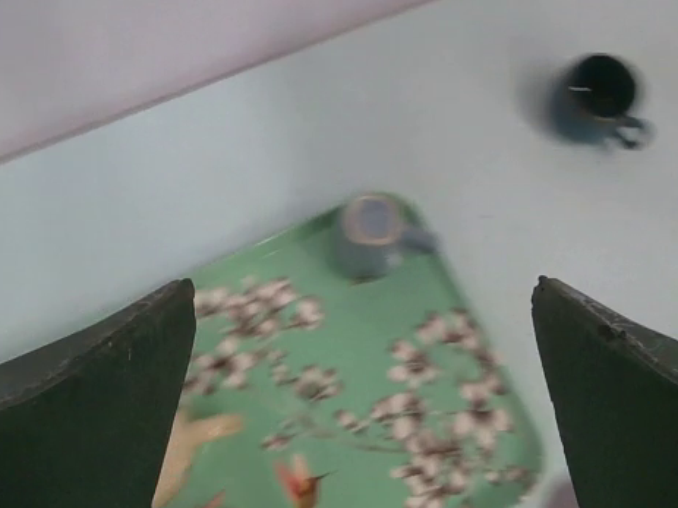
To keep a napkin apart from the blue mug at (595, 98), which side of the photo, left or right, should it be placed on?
Left

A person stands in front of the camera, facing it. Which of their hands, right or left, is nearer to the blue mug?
Left

